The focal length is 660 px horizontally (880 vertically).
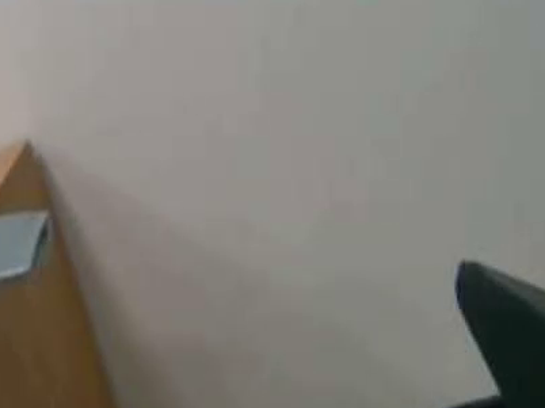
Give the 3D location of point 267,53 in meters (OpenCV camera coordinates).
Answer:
(-0.007, -0.115, 0.691)

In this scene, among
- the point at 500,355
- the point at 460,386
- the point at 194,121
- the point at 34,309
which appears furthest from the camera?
the point at 460,386

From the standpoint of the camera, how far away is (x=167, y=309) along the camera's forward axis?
76.2 centimetres

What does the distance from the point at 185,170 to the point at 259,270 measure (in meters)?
0.12

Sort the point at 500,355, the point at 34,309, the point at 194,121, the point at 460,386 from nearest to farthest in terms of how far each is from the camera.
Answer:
the point at 500,355, the point at 34,309, the point at 194,121, the point at 460,386

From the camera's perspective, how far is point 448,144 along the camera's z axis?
736mm

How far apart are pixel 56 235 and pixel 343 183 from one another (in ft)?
1.03

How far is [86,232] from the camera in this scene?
0.73 metres

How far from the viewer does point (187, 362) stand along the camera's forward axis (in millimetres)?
783

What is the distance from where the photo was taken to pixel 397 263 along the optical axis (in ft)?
2.52

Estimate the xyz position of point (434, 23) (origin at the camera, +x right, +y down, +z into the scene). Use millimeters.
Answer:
(155, -133, 700)

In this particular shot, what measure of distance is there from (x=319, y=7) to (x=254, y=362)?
12.33 inches

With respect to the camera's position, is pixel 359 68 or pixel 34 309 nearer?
pixel 34 309

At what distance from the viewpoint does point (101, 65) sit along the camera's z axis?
67.7 cm

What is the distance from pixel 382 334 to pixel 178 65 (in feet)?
1.08

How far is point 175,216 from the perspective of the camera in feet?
2.40

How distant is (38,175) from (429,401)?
49.6 cm

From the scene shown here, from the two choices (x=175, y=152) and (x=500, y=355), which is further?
(x=175, y=152)

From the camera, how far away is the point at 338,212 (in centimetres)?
74.7

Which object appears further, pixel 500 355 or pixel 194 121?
pixel 194 121

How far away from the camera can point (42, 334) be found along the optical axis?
606 millimetres

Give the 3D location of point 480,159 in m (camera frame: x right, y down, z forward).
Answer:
(0.211, -0.034, 0.744)

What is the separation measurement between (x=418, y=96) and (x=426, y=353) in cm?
23.0
